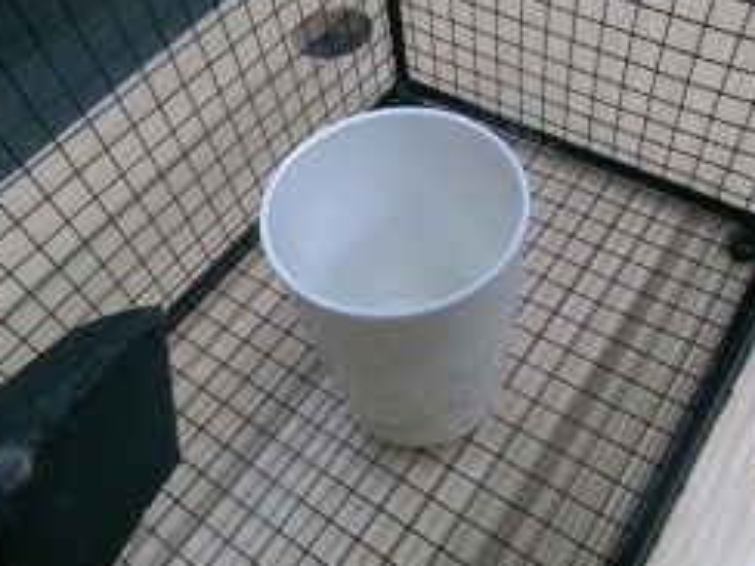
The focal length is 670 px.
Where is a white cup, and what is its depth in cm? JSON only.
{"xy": [394, 205], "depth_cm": 23.2}
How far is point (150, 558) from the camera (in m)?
0.238
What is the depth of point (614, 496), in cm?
23.8
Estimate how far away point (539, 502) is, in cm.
23.9
